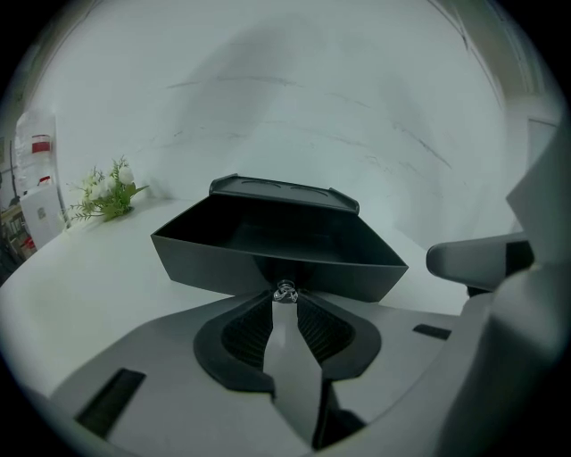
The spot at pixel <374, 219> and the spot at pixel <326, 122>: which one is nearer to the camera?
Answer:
The spot at pixel <326, 122>.
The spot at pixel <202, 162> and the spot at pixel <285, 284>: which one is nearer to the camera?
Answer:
The spot at pixel <285, 284>.
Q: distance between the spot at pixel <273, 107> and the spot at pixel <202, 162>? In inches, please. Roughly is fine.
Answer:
About 9 inches.
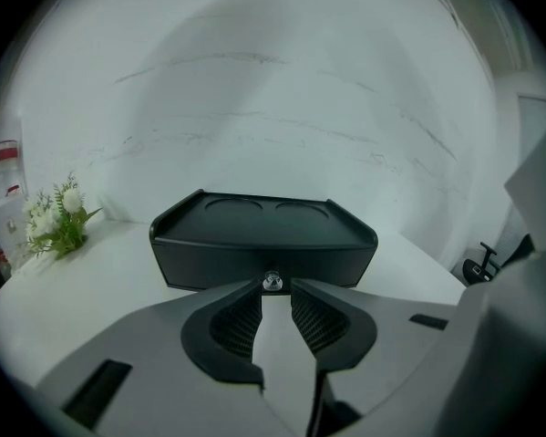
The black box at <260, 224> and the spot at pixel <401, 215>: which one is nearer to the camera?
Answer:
The black box at <260, 224>.
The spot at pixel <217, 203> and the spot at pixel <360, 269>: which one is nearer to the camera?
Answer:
The spot at pixel <360, 269>.
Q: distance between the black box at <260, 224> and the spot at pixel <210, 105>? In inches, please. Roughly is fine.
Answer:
About 8 inches.
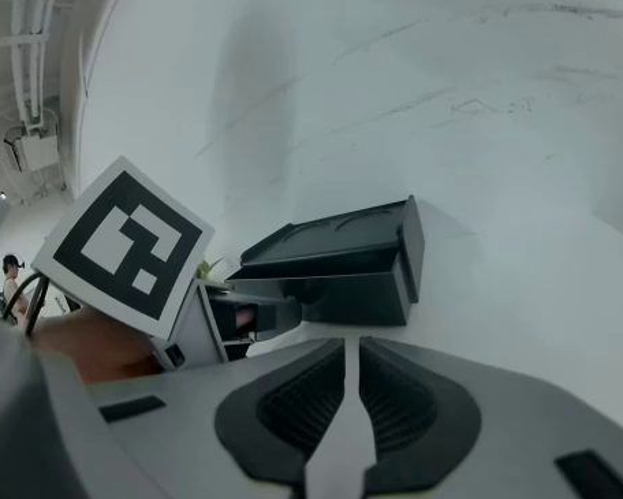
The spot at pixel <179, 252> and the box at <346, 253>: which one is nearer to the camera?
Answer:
The spot at pixel <179, 252>.
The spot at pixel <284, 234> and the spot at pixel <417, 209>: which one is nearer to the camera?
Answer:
The spot at pixel <417, 209>.
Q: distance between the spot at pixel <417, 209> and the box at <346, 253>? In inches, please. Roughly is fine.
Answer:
About 6 inches.
